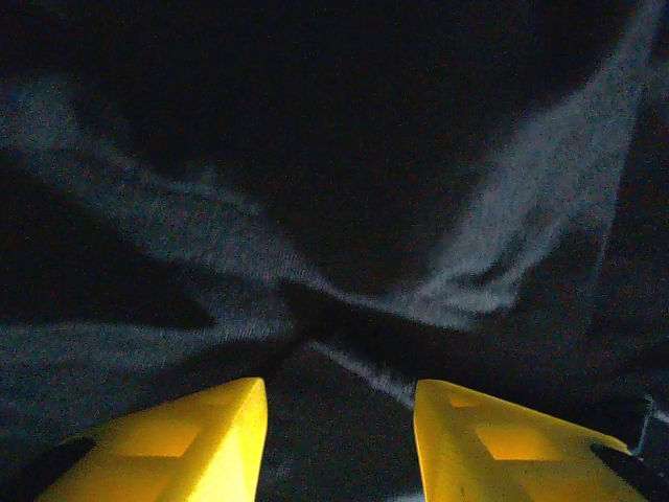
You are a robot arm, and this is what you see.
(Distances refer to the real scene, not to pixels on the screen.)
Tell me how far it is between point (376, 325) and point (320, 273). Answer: around 0.021 m
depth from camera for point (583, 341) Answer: around 0.112 m
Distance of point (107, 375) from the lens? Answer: around 0.093 m
